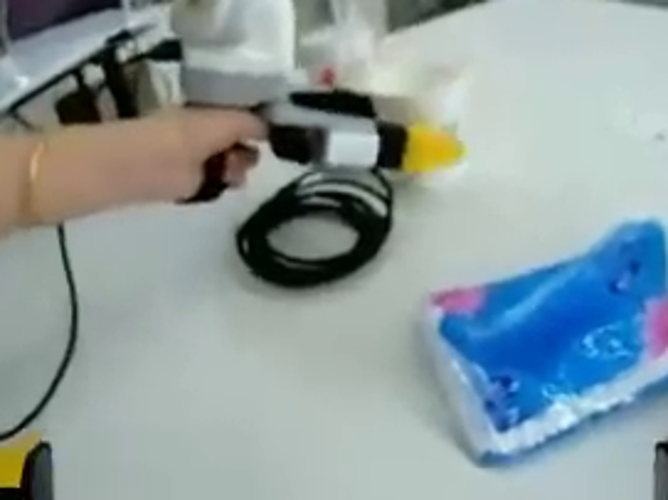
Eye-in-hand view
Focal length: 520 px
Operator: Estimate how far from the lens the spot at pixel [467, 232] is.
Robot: around 0.339 m
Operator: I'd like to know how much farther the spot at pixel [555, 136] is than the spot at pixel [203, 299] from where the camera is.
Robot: around 0.089 m
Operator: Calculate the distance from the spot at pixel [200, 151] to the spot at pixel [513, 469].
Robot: around 0.234 m
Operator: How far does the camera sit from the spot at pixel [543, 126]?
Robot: around 0.444 m
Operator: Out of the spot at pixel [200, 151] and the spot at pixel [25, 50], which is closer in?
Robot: the spot at pixel [200, 151]
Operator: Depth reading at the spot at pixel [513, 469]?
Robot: around 0.197 m
